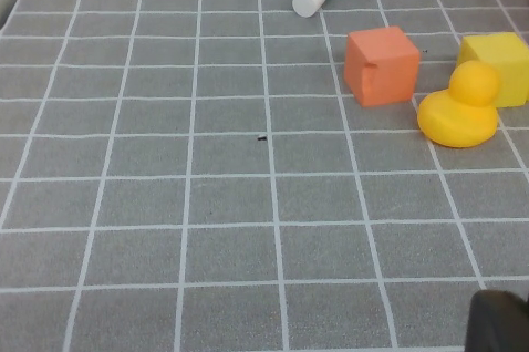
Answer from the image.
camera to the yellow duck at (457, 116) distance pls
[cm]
40 centimeters
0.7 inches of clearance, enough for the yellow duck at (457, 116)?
no
